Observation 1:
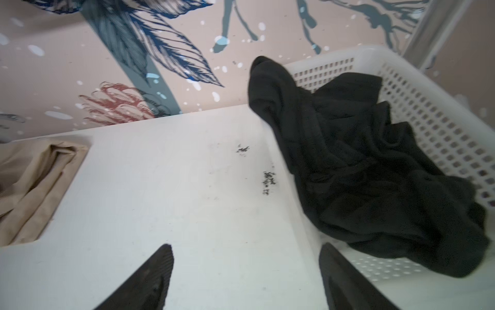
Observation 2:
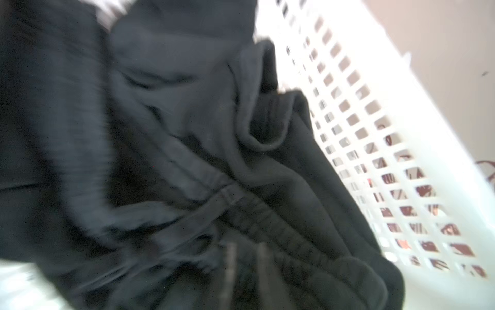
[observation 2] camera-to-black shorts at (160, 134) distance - 12 cm
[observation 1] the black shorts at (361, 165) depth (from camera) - 27 cm
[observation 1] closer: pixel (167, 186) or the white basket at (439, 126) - the white basket at (439, 126)
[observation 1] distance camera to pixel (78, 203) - 39 cm
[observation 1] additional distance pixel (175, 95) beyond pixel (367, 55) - 13 cm
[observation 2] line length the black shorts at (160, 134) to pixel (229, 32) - 9 cm
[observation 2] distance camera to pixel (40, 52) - 10 cm
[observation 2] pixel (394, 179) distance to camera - 12 cm
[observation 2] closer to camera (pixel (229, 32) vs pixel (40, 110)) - pixel (40, 110)
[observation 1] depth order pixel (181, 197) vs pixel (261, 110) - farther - pixel (181, 197)
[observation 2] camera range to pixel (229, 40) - 14 cm
